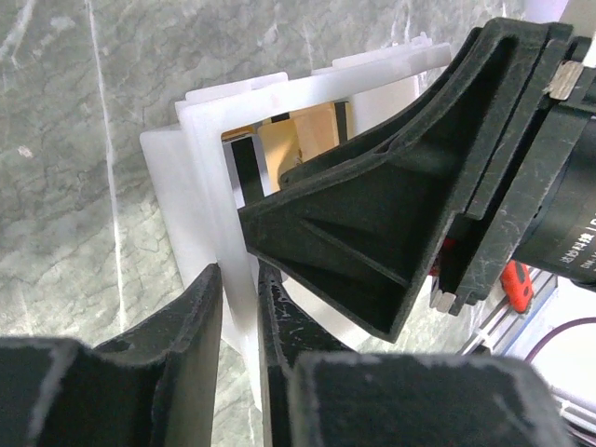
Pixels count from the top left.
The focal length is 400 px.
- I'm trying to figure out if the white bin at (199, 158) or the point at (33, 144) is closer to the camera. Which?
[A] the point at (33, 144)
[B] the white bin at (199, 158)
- [B]
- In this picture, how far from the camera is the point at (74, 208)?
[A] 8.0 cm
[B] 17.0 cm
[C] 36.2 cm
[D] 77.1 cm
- [B]
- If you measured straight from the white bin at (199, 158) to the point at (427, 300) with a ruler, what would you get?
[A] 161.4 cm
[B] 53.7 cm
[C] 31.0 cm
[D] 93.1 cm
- [C]
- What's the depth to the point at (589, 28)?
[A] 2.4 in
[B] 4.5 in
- [B]
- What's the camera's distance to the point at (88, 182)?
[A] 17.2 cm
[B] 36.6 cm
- [A]
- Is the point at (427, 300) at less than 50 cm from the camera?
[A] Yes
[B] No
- [A]
